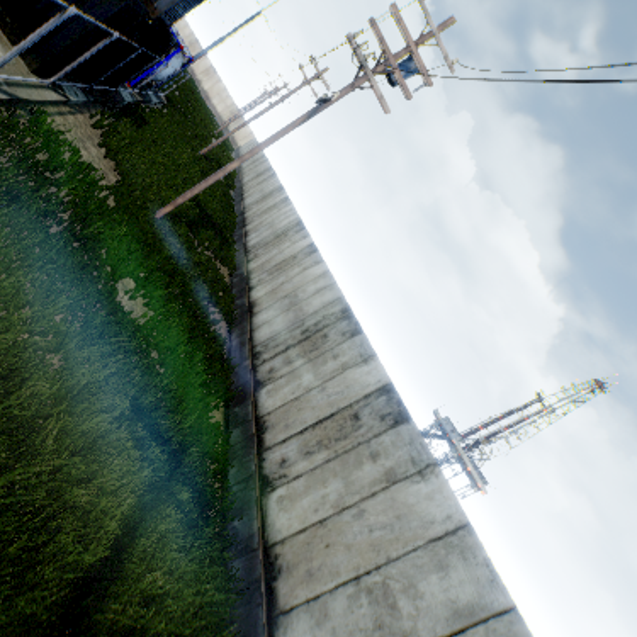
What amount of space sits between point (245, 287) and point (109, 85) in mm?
9202

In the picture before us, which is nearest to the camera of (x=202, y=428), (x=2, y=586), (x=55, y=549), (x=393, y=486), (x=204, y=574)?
(x=2, y=586)

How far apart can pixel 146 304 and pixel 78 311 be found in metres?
3.20

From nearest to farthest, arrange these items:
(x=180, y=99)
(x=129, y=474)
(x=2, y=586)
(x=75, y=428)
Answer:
(x=2, y=586)
(x=75, y=428)
(x=129, y=474)
(x=180, y=99)

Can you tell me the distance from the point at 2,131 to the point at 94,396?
18.6 ft

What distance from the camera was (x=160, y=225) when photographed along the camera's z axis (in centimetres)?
1576

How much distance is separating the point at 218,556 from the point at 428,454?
11.4 feet

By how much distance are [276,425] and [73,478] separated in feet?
19.1

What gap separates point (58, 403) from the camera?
249 inches

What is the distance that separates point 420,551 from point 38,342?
5.51 m

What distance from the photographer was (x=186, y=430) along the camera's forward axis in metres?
9.47

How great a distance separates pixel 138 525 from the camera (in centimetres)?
662

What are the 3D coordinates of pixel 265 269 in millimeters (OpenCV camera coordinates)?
(-2149, -1907, 20883)

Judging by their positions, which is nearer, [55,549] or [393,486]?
[55,549]

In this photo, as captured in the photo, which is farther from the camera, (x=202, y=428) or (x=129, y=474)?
(x=202, y=428)

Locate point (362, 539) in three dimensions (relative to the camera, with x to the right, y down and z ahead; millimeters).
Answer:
(554, 3052, 7704)

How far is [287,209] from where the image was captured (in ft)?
90.4

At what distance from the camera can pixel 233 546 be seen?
345 inches

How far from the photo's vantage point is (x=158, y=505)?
22.7 feet

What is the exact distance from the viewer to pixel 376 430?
9.53 m

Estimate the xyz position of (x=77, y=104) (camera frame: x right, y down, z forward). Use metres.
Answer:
(-7.09, -6.26, 15.01)

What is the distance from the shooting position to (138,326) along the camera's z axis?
10.3m
